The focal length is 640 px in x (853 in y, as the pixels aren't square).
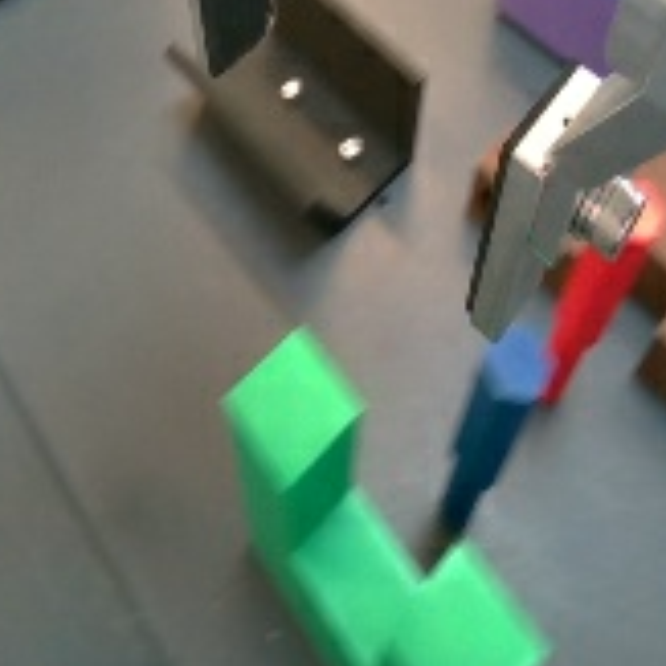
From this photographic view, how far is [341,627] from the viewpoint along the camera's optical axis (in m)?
0.215

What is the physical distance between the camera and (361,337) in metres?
0.324

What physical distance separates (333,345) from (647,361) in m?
0.152

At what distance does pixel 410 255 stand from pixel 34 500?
203 mm

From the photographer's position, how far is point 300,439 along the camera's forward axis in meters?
0.192

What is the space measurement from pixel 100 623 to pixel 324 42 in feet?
0.862

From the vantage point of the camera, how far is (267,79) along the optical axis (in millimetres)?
388

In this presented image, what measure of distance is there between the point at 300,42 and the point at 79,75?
0.464 feet

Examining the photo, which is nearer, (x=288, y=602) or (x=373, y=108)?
(x=288, y=602)

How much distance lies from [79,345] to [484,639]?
22.9 centimetres

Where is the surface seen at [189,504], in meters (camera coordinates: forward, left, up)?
(0.287, 0.064, -0.057)

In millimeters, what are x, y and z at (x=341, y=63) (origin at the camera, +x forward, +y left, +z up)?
(370, -5, 120)

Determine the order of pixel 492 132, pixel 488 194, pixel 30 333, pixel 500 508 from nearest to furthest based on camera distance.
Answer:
pixel 500 508 → pixel 30 333 → pixel 488 194 → pixel 492 132

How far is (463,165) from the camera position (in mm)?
373

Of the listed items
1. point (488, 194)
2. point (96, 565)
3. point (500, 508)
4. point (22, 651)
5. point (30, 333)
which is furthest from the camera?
point (488, 194)

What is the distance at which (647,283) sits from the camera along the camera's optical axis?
32.7 cm

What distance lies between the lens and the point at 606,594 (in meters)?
0.277

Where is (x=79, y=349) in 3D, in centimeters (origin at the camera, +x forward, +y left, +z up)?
(31.6, 12.7, -0.6)

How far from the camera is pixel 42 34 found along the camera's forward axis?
40.9cm

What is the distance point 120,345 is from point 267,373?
14.6 cm

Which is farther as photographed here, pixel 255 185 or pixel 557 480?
pixel 255 185

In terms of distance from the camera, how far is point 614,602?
27.6 centimetres

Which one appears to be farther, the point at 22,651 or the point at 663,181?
the point at 663,181
